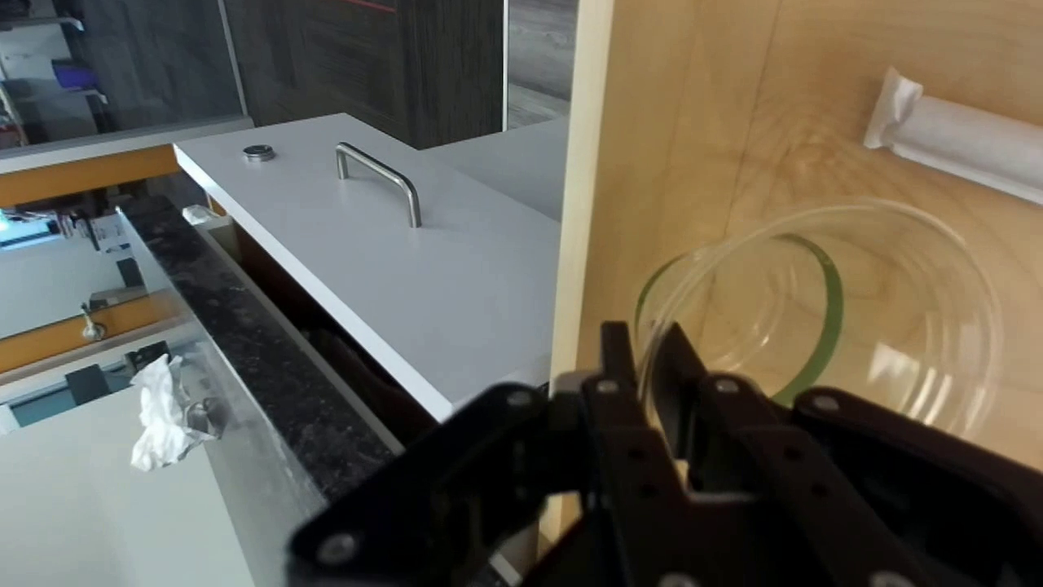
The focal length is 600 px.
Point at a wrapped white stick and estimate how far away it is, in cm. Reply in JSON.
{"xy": [970, 138], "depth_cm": 16.7}
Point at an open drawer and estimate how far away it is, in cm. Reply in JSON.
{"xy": [435, 277], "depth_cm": 35.0}
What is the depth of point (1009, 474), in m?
0.099
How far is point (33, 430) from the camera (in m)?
1.166
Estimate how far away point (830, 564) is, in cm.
7.3
